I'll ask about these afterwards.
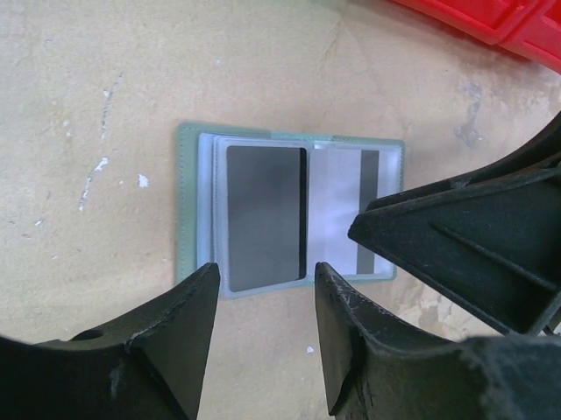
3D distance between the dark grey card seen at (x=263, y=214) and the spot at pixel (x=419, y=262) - 97 mm
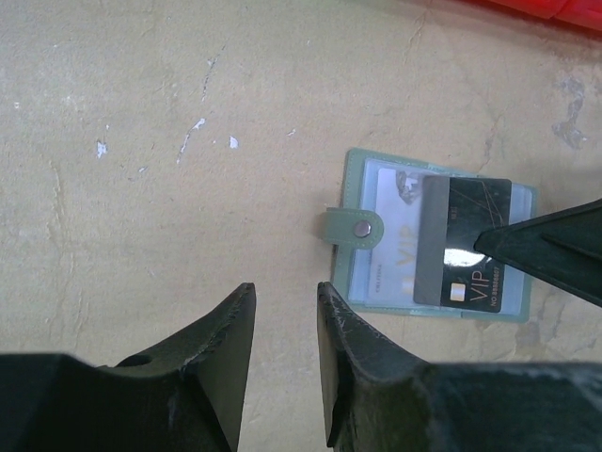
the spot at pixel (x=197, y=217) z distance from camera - 211 mm
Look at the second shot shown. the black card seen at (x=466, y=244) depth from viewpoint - 238 mm
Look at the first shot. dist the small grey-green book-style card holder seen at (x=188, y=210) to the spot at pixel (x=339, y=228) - 101 mm
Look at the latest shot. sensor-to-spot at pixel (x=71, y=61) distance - 192 mm
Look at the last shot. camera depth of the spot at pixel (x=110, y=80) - 198 mm
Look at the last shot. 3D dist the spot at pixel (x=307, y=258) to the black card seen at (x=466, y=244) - 104 mm
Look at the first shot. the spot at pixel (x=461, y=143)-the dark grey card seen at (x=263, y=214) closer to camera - the dark grey card seen at (x=263, y=214)
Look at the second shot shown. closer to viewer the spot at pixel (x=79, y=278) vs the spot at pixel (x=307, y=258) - the spot at pixel (x=79, y=278)
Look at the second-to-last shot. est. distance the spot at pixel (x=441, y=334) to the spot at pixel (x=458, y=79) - 229 mm
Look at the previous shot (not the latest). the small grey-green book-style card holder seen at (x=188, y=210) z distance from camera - 200 mm
